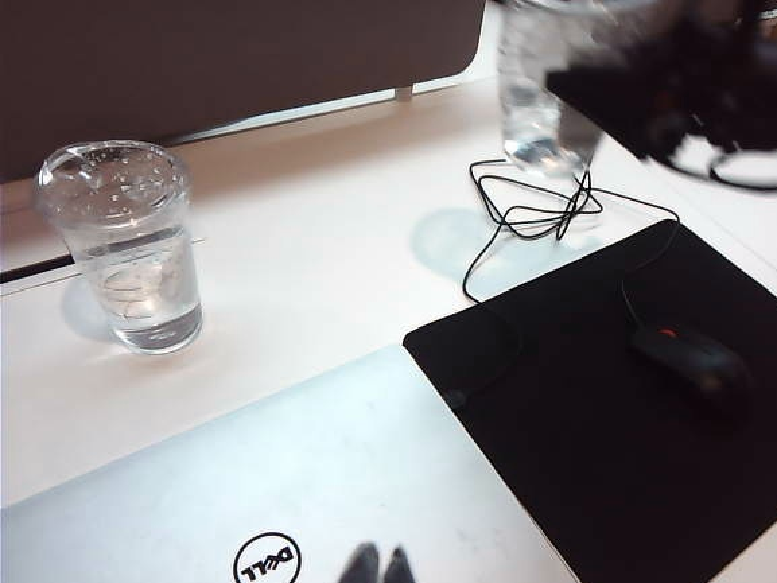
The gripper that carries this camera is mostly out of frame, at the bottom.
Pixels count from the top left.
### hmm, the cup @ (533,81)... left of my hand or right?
Looks like right.

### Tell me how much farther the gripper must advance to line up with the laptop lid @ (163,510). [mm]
Around 222mm to go.

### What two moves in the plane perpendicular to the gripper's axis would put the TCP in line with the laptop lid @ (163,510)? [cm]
Go 17.2cm to the left and 21.7cm down.

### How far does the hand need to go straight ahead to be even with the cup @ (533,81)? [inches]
Approximately 13.8in.

